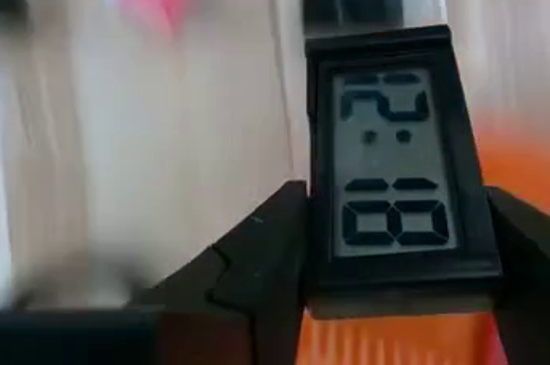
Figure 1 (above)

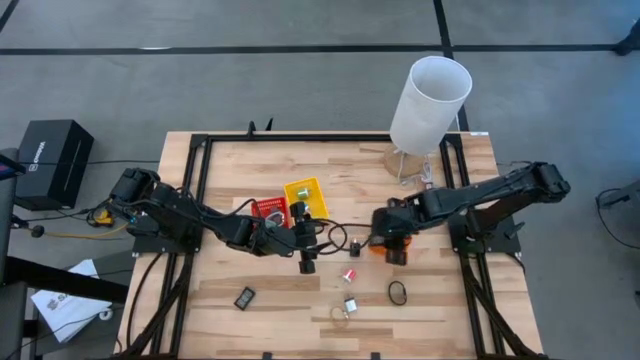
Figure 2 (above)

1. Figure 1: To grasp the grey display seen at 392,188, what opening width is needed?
3.1 centimeters
